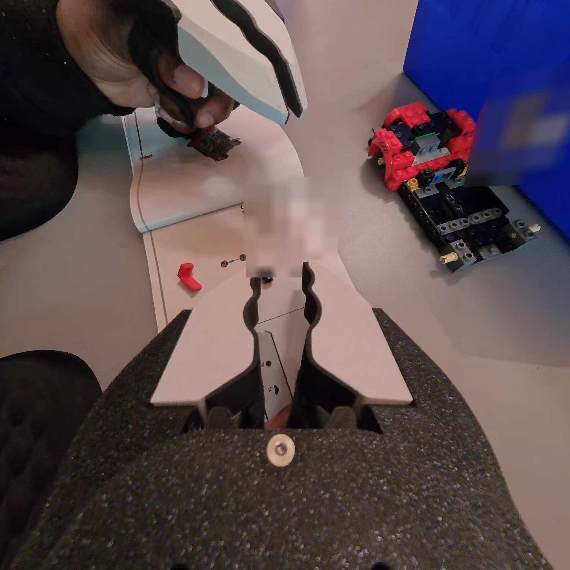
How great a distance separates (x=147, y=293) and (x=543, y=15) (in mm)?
274

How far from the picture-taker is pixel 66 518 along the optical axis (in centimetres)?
4.4

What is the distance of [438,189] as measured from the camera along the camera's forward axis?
0.17 metres

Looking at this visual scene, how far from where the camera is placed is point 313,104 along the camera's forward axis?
22.2 cm

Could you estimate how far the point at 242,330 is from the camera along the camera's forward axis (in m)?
0.08

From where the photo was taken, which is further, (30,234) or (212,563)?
(30,234)

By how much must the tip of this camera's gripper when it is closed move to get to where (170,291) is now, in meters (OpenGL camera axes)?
(-0.076, -0.014, -0.017)

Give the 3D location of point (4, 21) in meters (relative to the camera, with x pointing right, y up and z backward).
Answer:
(-0.163, 0.153, -0.139)

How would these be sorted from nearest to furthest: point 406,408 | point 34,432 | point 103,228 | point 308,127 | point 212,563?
1. point 212,563
2. point 406,408
3. point 34,432
4. point 103,228
5. point 308,127

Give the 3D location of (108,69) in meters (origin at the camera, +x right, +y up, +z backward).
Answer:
(-0.111, 0.135, -0.150)

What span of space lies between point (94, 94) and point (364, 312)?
234mm

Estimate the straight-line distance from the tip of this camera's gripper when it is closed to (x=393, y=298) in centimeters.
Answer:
7.4

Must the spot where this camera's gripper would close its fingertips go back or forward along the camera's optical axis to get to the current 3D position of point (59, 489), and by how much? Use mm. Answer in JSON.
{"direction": "back", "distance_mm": 96}

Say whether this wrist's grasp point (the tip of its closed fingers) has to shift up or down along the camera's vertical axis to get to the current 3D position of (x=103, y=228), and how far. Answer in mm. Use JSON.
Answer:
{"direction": "up", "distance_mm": 33}

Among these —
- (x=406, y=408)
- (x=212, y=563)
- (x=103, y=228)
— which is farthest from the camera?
(x=103, y=228)

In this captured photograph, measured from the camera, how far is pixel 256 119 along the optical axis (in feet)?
0.69

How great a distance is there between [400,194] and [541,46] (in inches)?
3.75

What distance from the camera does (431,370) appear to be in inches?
2.76

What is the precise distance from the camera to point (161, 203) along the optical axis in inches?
6.89

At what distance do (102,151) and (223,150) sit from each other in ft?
0.37

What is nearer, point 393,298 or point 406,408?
point 406,408

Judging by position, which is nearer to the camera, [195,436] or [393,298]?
[195,436]

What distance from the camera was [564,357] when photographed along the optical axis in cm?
13.7

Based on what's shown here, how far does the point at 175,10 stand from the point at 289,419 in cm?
19.6

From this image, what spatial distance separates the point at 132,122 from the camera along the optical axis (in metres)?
0.22

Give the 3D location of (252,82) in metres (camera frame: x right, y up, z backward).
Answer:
(-0.015, 0.094, -0.111)

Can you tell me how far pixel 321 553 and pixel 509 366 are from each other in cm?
15.8
